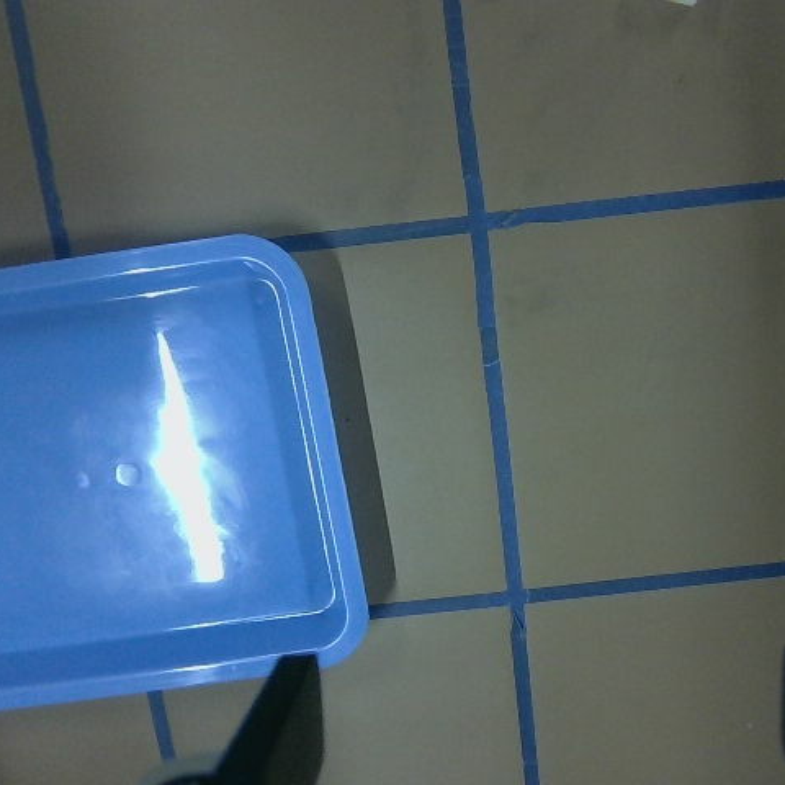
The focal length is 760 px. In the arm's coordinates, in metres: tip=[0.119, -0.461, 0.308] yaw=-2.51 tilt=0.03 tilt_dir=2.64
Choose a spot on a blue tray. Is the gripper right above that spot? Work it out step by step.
Blue tray: pixel (157, 527)
Going straight down, the gripper lands at: (505, 418)
Gap right in the picture: about -0.222 m
Gap up in the picture: about -0.064 m
Picture right, in the arm's axes = (cos(yaw), sin(yaw)) = (cos(-2.51), sin(-2.51)) = (-0.807, -0.590)
Picture up, in the arm's axes = (-sin(yaw), cos(yaw)) = (0.590, -0.807)
Move = gap right * picture right + gap up * picture up = -0.222 * (-0.807, -0.590) + (-0.064) * (0.590, -0.807) = (0.141, 0.183) m
Goal = tip + move = (0.119, -0.461) + (0.141, 0.183) = (0.260, -0.278) m
Length of the move = sqrt(0.141^2 + 0.183^2) = 0.231 m
Lined up (within 0.02 m)? 0.231 >= 0.02, so no
